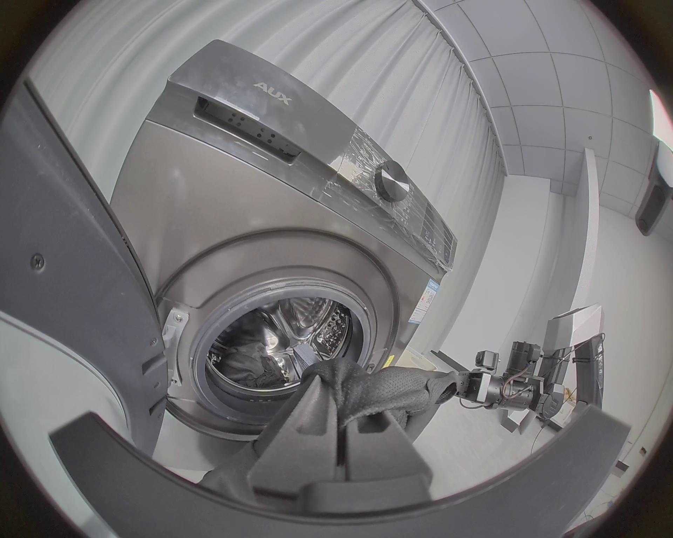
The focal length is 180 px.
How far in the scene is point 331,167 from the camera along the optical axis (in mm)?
187

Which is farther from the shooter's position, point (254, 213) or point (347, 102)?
point (347, 102)

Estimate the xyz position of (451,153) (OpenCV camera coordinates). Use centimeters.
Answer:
(86.1, -86.3, 107.8)

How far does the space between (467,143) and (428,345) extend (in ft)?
7.185

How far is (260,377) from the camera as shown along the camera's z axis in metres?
0.419

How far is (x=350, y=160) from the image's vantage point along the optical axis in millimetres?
200

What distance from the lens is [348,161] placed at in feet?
0.651

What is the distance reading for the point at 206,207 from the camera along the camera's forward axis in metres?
0.152

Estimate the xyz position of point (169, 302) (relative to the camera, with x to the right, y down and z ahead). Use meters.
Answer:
(-0.192, 0.040, 0.163)

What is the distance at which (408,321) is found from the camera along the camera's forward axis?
1.275ft

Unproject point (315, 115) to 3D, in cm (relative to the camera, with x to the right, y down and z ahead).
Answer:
(-2.3, -17.1, 16.6)

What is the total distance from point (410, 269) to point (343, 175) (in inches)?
8.43

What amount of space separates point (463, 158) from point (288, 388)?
1.876 metres

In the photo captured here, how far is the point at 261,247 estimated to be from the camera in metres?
0.200

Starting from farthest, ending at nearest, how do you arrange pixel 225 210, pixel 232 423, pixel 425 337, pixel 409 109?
1. pixel 425 337
2. pixel 409 109
3. pixel 232 423
4. pixel 225 210

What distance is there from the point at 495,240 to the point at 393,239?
2.587 meters

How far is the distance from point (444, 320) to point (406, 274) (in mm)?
2103

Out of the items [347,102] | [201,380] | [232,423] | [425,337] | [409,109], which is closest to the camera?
[201,380]

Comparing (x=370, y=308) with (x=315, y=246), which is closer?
(x=315, y=246)

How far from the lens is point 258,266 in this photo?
8.10 inches

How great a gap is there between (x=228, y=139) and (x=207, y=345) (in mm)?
239

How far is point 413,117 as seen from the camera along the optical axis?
82.6 cm

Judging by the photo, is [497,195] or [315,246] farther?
[497,195]
